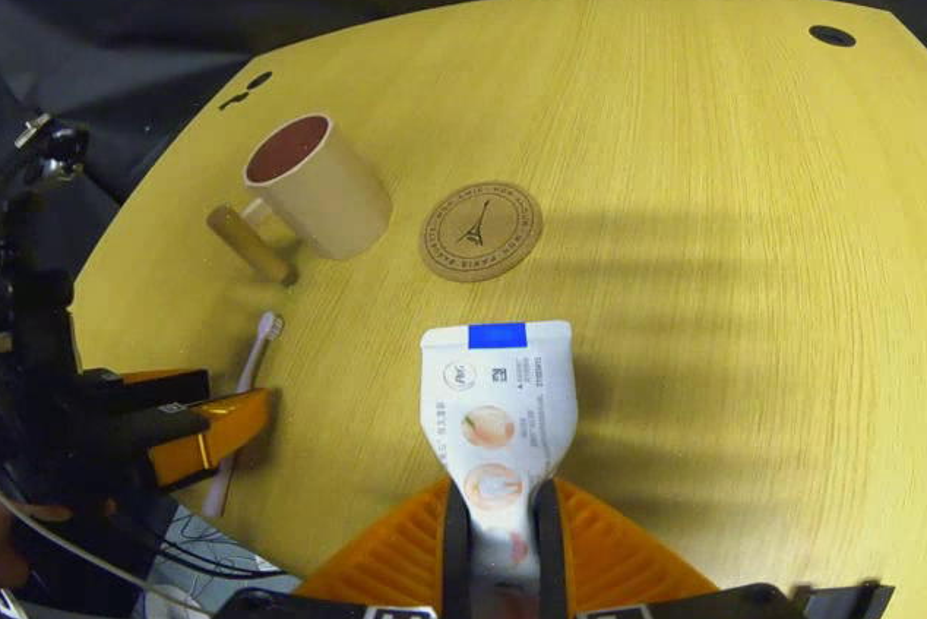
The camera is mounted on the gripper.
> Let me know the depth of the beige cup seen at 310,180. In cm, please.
30.2
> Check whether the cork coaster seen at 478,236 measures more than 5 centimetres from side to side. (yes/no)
yes
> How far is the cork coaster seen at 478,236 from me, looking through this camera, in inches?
13.2
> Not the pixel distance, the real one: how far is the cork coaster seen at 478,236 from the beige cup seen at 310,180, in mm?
128
